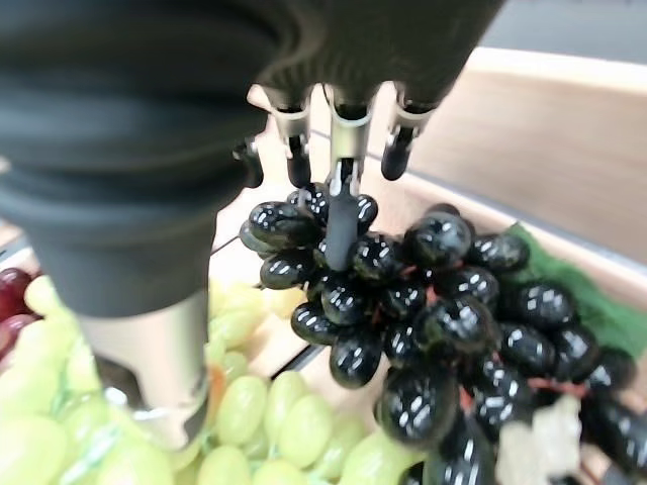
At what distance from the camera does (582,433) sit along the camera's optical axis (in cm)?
12.8

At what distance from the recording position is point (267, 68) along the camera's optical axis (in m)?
0.054

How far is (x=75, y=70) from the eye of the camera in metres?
0.038

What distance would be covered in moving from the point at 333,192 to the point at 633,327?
149mm

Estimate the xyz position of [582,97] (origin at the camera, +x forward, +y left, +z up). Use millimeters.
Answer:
(142, -123, 72)

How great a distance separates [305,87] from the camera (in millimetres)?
84

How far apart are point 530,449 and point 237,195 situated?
137 mm

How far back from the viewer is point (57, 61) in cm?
3.7

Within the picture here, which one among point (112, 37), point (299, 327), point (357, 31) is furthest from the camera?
point (299, 327)

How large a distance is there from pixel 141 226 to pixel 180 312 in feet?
0.081

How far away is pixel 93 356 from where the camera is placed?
73 millimetres

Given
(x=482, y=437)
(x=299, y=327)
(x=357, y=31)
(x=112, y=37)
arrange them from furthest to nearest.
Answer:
(x=299, y=327)
(x=482, y=437)
(x=357, y=31)
(x=112, y=37)

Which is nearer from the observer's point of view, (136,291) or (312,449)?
(136,291)

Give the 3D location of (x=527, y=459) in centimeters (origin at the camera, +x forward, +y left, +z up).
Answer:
(11.4, -7.9, -7.2)

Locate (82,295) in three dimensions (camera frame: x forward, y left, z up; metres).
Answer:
(0.061, 0.043, -0.007)

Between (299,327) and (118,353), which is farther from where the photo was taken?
(299,327)

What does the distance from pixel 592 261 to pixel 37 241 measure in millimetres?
211

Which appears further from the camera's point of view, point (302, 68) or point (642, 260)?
point (642, 260)

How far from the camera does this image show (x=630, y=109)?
0.132m

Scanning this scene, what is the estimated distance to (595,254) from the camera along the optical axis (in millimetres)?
158

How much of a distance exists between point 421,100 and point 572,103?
10.1 cm

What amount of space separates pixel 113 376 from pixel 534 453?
14.1 cm

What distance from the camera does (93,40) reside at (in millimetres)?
36
